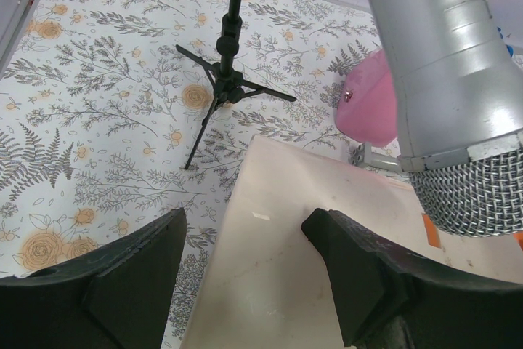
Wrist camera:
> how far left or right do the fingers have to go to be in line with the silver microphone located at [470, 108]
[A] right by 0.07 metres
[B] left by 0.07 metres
A
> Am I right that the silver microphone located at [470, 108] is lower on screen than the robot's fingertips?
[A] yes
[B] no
B
